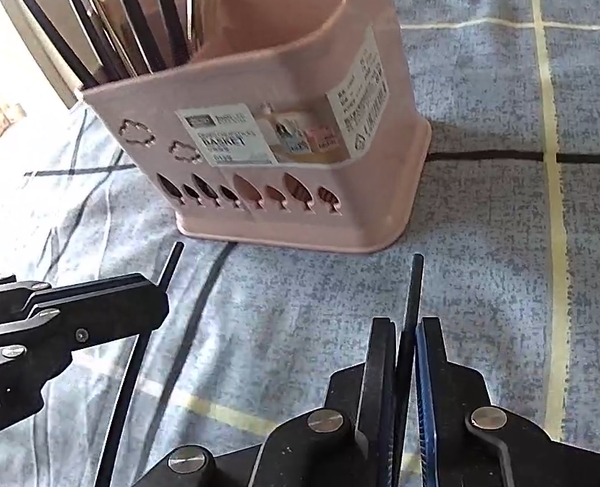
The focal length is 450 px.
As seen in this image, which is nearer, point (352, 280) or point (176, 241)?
point (352, 280)

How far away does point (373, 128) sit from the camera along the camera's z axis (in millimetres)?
175

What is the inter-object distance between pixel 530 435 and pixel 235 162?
0.161m

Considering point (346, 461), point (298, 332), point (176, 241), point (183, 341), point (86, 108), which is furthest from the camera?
point (86, 108)

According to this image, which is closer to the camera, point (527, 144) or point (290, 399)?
point (290, 399)

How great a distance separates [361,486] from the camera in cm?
6.8

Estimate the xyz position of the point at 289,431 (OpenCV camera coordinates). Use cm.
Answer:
(-0.3, 3.5, 7.9)

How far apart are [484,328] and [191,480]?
130mm

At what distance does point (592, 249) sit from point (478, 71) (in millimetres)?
152

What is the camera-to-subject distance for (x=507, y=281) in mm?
167

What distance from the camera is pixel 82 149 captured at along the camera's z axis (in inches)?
16.18

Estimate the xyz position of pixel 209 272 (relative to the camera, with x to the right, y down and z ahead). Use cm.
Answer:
(-5.0, 1.6, 23.9)

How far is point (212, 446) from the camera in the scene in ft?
0.583

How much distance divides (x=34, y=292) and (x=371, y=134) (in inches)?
5.89

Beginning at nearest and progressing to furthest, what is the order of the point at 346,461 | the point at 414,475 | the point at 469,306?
the point at 346,461, the point at 414,475, the point at 469,306

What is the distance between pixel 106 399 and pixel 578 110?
12.00 inches

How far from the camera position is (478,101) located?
0.238 m

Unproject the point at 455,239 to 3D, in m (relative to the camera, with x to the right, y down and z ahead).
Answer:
(0.069, -0.002, 0.190)

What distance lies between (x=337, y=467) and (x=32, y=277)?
1.081 ft

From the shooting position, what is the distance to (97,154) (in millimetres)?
387

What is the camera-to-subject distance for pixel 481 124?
0.227 metres

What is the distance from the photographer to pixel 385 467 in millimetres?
71
